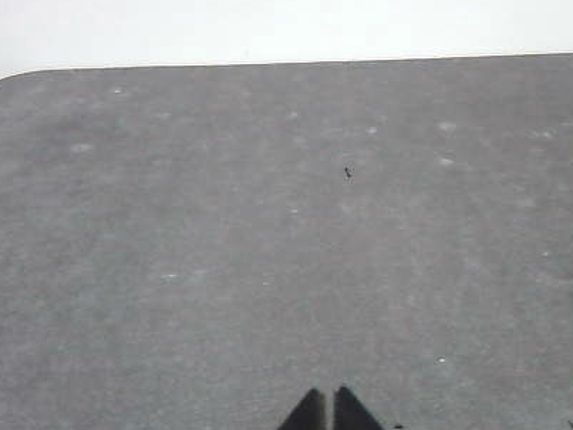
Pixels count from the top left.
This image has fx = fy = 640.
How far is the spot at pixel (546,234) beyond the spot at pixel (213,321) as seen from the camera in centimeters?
6 centimeters
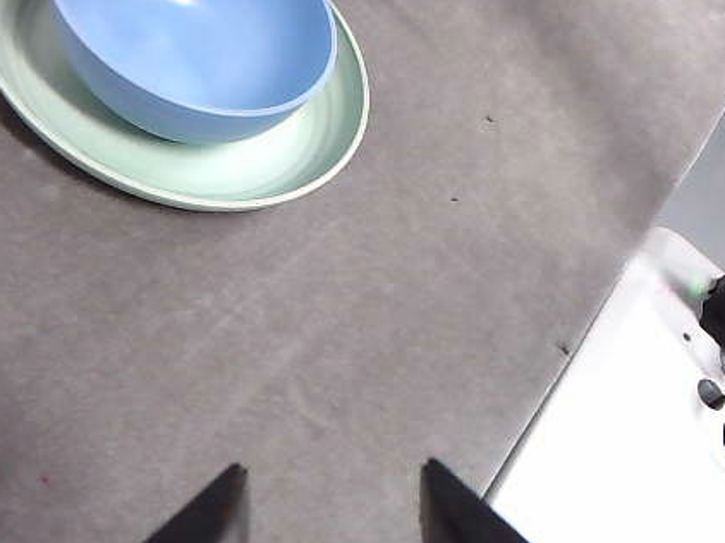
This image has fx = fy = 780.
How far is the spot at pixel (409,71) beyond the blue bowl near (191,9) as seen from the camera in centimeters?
8 centimeters
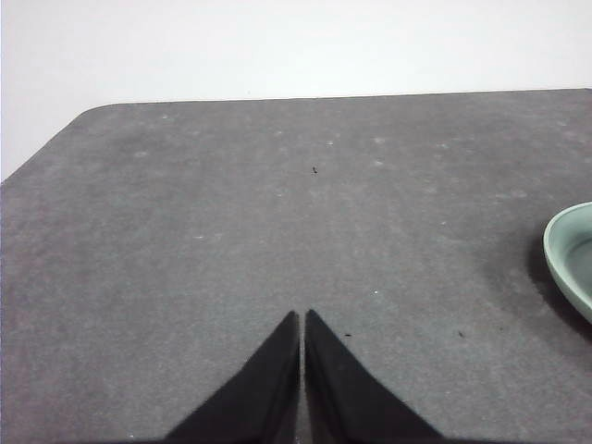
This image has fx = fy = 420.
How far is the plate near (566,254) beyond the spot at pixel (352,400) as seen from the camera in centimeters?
25 centimeters
